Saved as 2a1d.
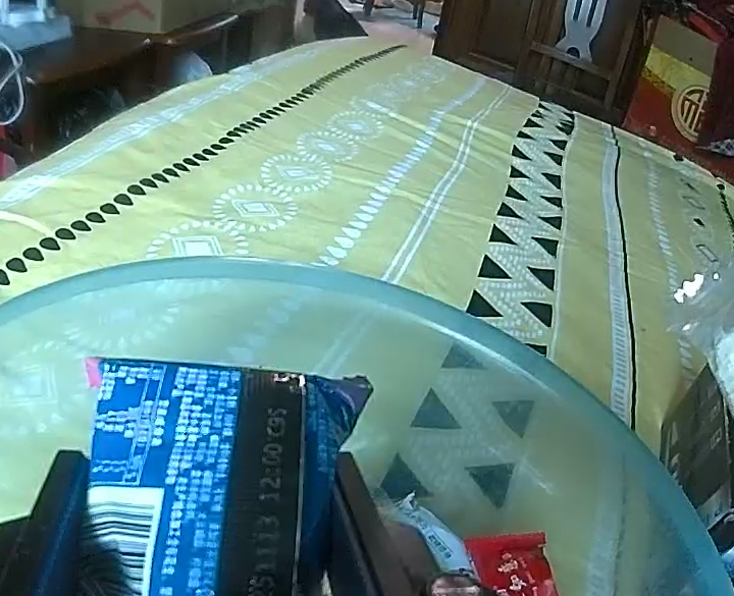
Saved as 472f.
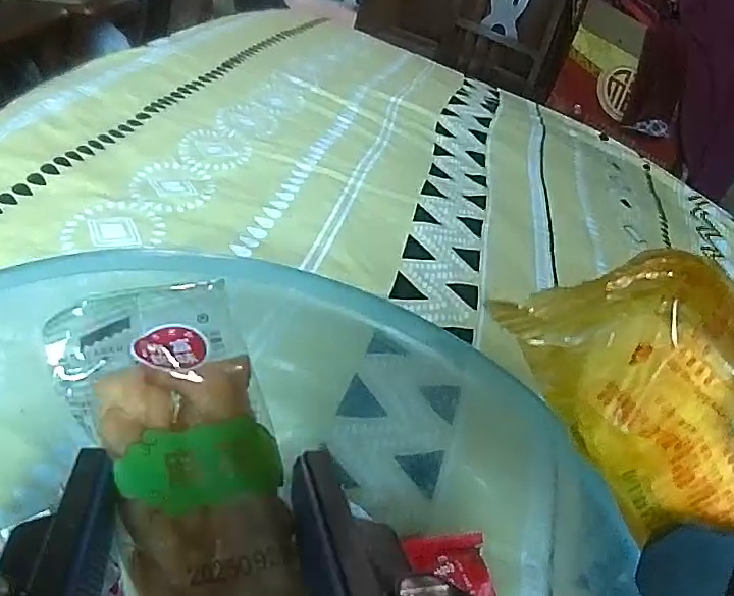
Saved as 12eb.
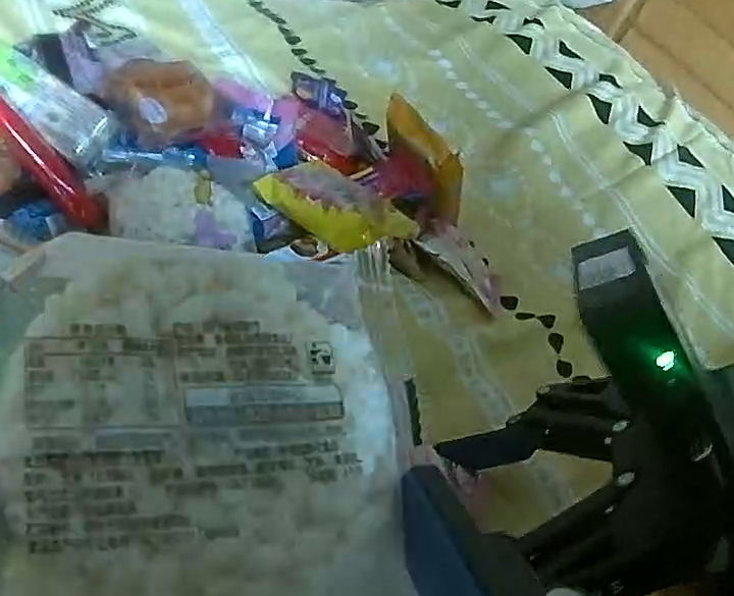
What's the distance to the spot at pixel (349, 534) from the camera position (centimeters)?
Estimated at 10.0 cm.

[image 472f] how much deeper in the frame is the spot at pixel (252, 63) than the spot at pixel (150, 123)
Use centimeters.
The spot at pixel (252, 63) is 24.1 cm farther back.

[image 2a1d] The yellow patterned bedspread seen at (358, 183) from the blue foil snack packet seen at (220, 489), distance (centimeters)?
I get 58.0 cm.

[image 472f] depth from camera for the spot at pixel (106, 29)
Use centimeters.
140.0 cm, roughly.

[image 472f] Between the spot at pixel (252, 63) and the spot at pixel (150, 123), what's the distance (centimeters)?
That's roughly 29.2 cm.

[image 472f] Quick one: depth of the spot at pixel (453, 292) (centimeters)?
Close to 56.1 cm.

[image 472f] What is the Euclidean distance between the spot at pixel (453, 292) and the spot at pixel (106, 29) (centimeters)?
My estimate is 130.3 cm.

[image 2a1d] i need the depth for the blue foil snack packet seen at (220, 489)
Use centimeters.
9.4 cm.

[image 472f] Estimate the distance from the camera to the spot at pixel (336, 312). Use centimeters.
The depth is 29.7 cm.

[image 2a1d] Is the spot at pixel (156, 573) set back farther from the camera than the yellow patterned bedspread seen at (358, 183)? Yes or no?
no

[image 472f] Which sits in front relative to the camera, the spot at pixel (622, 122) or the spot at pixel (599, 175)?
I'd say the spot at pixel (599, 175).

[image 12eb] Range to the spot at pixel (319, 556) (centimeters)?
That's 9.6 cm.

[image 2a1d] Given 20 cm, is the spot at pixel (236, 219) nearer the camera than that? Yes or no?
no

